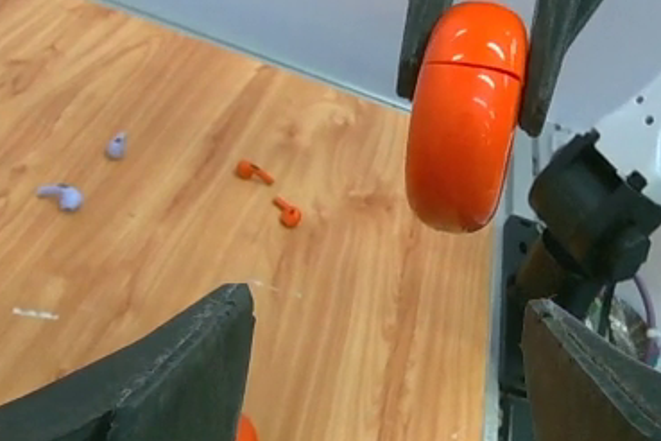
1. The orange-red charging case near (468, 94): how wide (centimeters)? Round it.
2 cm
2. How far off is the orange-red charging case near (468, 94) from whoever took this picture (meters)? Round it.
0.13 m
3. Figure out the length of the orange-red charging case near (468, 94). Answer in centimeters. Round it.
5 cm
